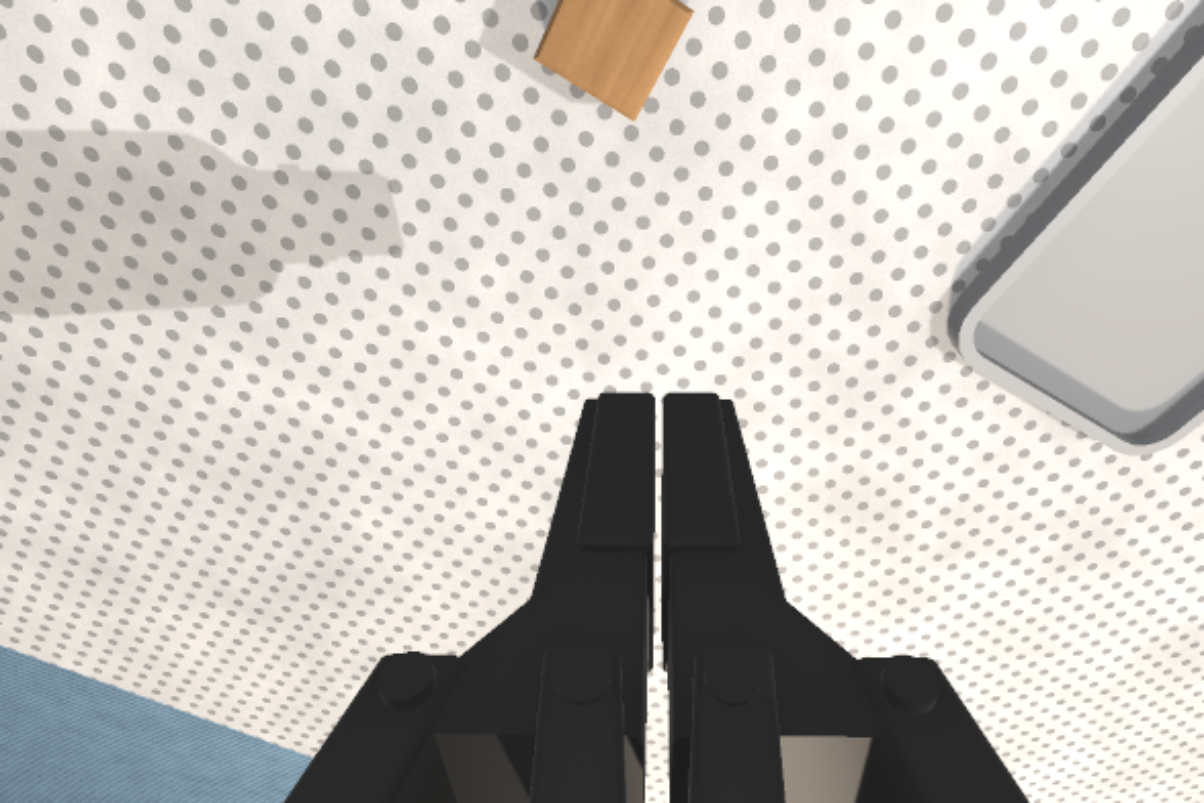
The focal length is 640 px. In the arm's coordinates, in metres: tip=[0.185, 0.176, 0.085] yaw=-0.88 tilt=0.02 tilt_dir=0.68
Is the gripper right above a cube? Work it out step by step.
Cube: pixel (611, 31)
Spot straight below the gripper: (659, 214)
Gap right in the picture ≈ -0.012 m
Gap up in the picture ≈ 0.054 m
Picture right, in the arm's axes = (cos(yaw), sin(yaw)) = (cos(-0.88), sin(-0.88)) = (0.637, -0.771)
Picture up, in the arm's axes = (-sin(yaw), cos(yaw)) = (0.771, 0.637)
Move = gap right × picture right + gap up × picture up = -0.012 × (0.637, -0.771) + 0.054 × (0.771, 0.637) = (0.034, 0.044) m
Goal = tip + move = (0.185, 0.176) + (0.034, 0.044) = (0.219, 0.220) m
Length of the move = √(0.034² + 0.044²) = 0.056 m
Lined up (within 0.02 m)? 0.056 ≥ 0.02, so no
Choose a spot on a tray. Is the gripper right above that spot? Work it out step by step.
Tray: pixel (1170, 234)
Spot straight below the gripper: (659, 214)
Gap right in the picture ≈ 0.167 m
Gap up in the picture ≈ -0.005 m
Picture right, in the arm's axes = (cos(yaw), sin(yaw)) = (cos(-0.88), sin(-0.88)) = (0.637, -0.771)
Picture up, in the arm's axes = (-sin(yaw), cos(yaw)) = (0.771, 0.637)
Move = gap right × picture right + gap up × picture up = 0.167 × (0.637, -0.771) + (-0.005) × (0.771, 0.637) = (0.103, -0.132) m
Goal = tip + move = (0.185, 0.176) + (0.103, -0.132) = (0.288, 0.044) m
Length of the move = √(0.103² + (-0.132)²) = 0.167 m
Lined up (within 0.02 m)? 0.167 ≥ 0.02, so no
